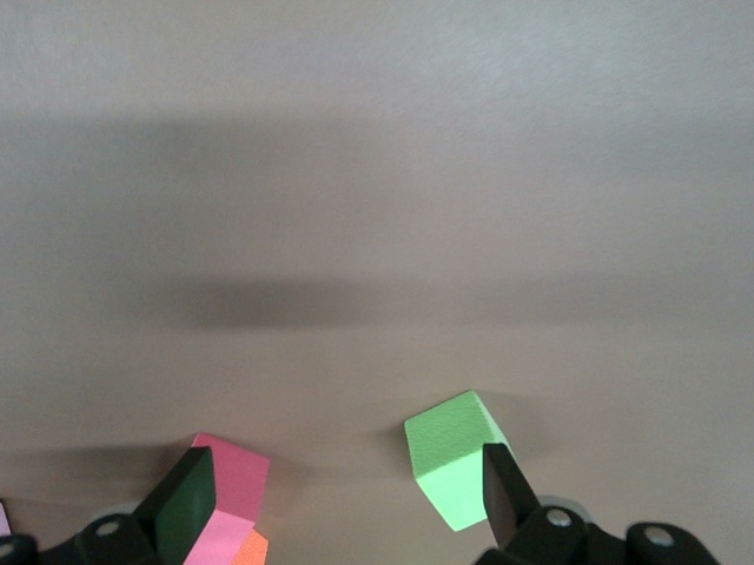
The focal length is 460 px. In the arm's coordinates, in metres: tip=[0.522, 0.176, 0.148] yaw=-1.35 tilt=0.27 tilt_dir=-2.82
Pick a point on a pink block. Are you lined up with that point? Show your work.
Pink block: pixel (242, 467)
Going straight down, the gripper lands at: (354, 289)
Gap right in the image ≈ -0.087 m
Gap up in the image ≈ -0.134 m
Image right, in the arm's axes = (cos(yaw), sin(yaw)) = (cos(-1.35), sin(-1.35)) = (0.219, -0.976)
Image up, in the arm's axes = (-sin(yaw), cos(yaw)) = (0.976, 0.219)
Move = gap right × image right + gap up × image up = -0.087 × (0.219, -0.976) + (-0.134) × (0.976, 0.219) = (-0.150, 0.056) m
Target = tip + move = (0.522, 0.176) + (-0.150, 0.056) = (0.372, 0.232) m
Length of the move = √((-0.150)² + 0.056²) = 0.160 m
Lined up (within 0.02 m)? 0.160 ≥ 0.02, so no
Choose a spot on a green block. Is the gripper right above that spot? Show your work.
Green block: pixel (449, 434)
Going straight down, the gripper lands at: (354, 289)
Gap right in the image ≈ 0.063 m
Gap up in the image ≈ -0.097 m
Image right, in the arm's axes = (cos(yaw), sin(yaw)) = (cos(-1.35), sin(-1.35)) = (0.219, -0.976)
Image up, in the arm's axes = (-sin(yaw), cos(yaw)) = (0.976, 0.219)
Move = gap right × image right + gap up × image up = 0.063 × (0.219, -0.976) + (-0.097) × (0.976, 0.219) = (-0.081, -0.083) m
Target = tip + move = (0.522, 0.176) + (-0.081, -0.083) = (0.441, 0.093) m
Length of the move = √((-0.081)² + (-0.083)²) = 0.116 m
Lined up (within 0.02 m)? 0.116 ≥ 0.02, so no
